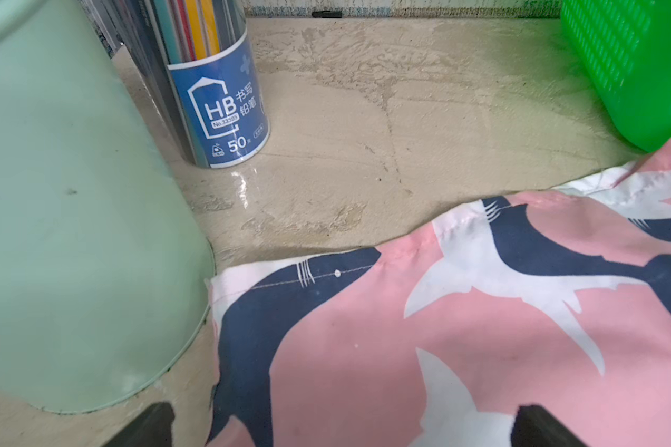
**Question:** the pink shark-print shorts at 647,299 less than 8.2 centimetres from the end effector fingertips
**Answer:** no

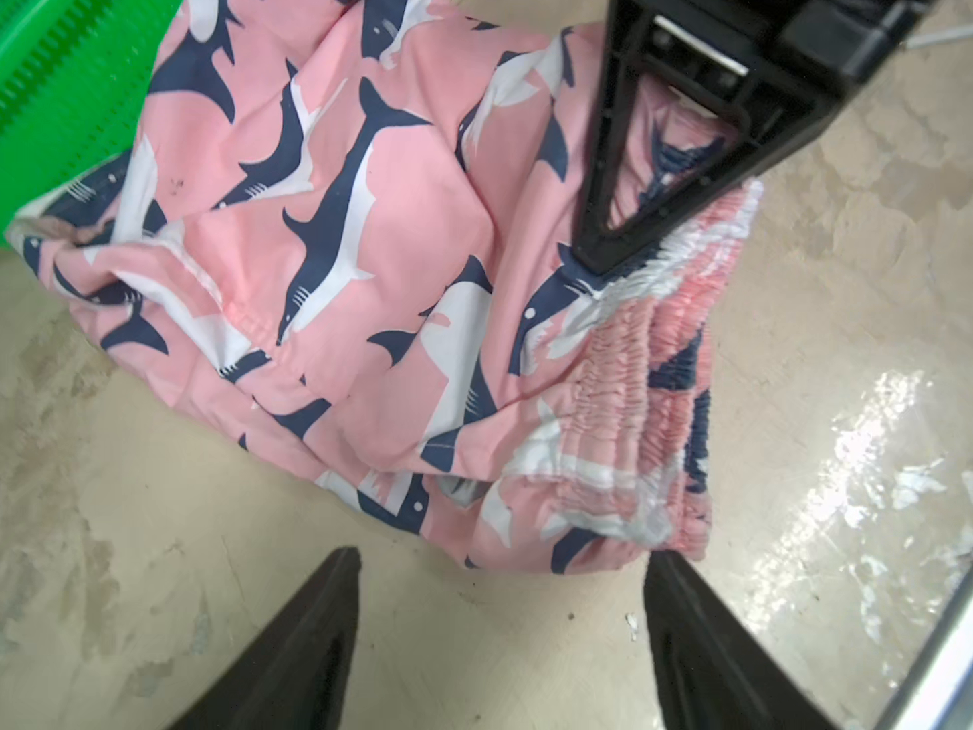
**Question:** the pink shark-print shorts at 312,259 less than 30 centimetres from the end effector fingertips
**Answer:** yes

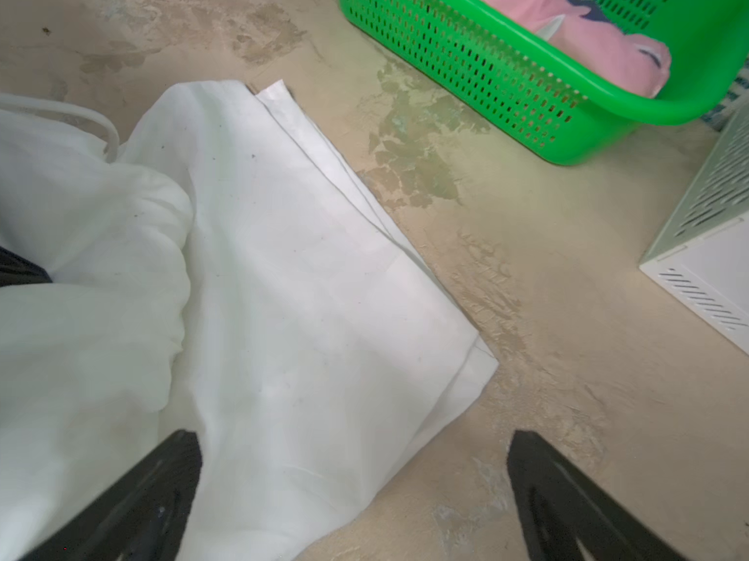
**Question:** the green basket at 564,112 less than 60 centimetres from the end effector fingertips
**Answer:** yes

